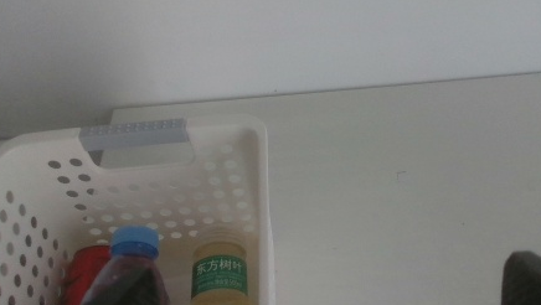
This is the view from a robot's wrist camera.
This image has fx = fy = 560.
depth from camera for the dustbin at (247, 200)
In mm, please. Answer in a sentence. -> The depth is 422mm.
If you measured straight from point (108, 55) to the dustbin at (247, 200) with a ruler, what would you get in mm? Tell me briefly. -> Just about 231mm.
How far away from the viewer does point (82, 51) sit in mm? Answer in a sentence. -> The depth is 554mm.
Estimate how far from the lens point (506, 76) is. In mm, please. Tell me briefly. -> Roughly 566mm from the viewpoint.
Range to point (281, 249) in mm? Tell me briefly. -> Depth: 471mm.
